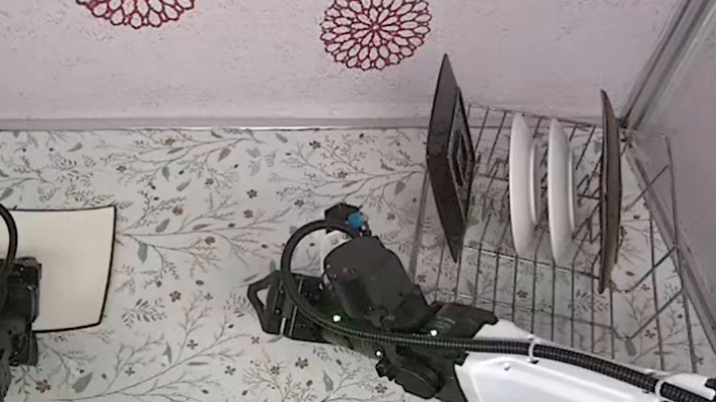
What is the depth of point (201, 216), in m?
1.121
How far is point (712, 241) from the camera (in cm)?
110.0
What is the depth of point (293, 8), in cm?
111.7
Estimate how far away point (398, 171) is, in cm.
117.9
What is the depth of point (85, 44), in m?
1.146
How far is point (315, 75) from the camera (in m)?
1.222
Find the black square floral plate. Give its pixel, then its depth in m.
(450, 150), 0.933 m
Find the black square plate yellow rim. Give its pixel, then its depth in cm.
(612, 151), 93.1 cm
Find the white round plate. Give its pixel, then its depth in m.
(523, 157), 0.982 m
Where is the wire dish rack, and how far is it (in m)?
(578, 233), 1.013 m
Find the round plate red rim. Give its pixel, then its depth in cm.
(562, 160), 98.2 cm
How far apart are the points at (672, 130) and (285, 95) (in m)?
0.626
